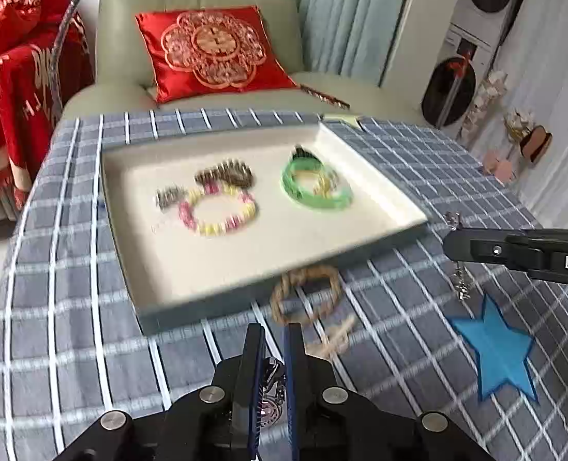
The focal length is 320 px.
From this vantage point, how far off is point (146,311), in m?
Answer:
0.173 m
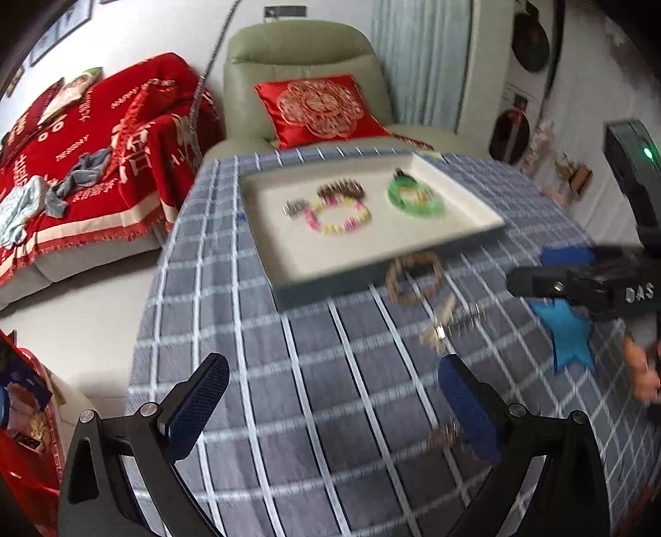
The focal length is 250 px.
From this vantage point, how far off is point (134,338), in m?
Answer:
0.732 m
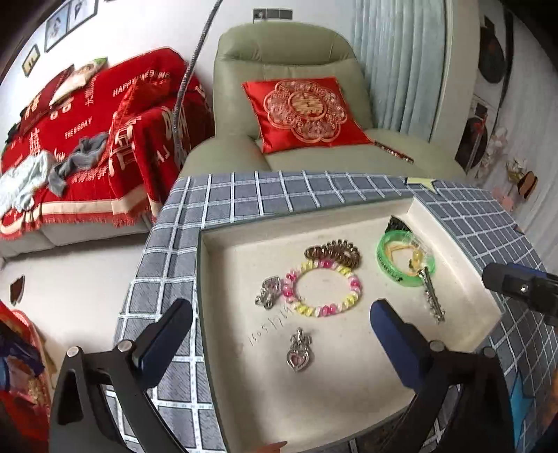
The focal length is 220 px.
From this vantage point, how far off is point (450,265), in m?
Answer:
0.213 m
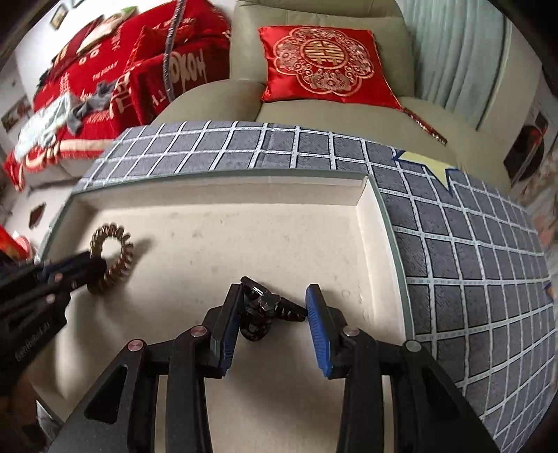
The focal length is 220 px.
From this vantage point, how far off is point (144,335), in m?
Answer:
0.113 m
